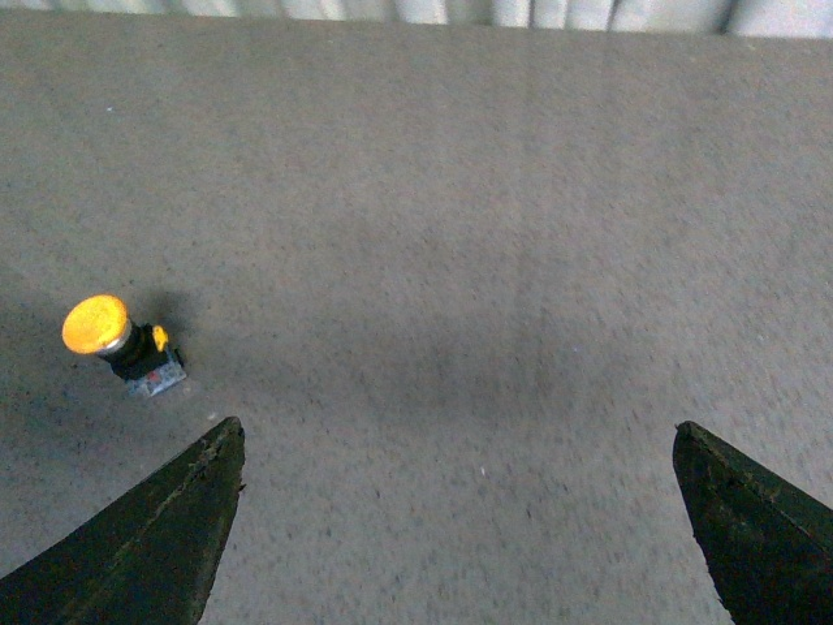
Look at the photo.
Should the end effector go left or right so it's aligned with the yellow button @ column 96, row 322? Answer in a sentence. Relative to the gripper, the yellow button @ column 96, row 322 is on the left.
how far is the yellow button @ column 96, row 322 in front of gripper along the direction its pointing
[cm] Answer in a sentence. Depth-wise, along the approach, the yellow button @ column 96, row 322 lies in front of the fingers by 18.2 centimeters.
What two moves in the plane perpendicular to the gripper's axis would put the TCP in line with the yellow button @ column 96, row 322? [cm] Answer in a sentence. The in-plane displacement from the gripper axis to the yellow button @ column 96, row 322 amounts to 19.5 centimeters left and 8.2 centimeters down.
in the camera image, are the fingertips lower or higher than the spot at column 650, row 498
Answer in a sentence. In the camera image, the fingertips appear higher than the spot at column 650, row 498.
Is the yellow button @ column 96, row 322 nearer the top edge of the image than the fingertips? Yes.
